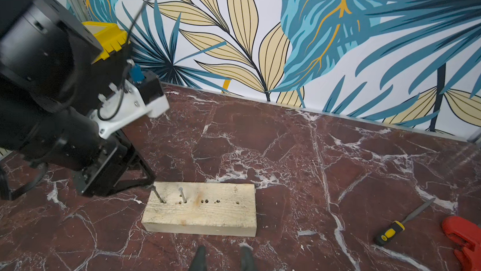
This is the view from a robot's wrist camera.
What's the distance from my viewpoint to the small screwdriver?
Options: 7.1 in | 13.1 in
13.1 in
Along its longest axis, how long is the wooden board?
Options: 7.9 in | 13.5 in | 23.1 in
7.9 in
